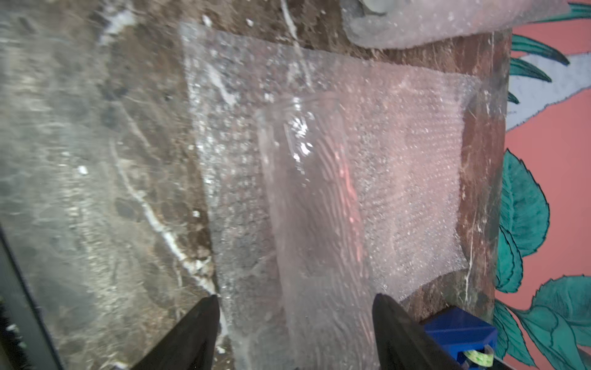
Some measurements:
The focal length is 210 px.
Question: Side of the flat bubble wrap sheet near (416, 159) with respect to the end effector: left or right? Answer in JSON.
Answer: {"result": "right"}

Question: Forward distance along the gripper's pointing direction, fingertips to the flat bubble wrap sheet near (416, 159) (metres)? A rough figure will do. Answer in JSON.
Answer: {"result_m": 0.23}

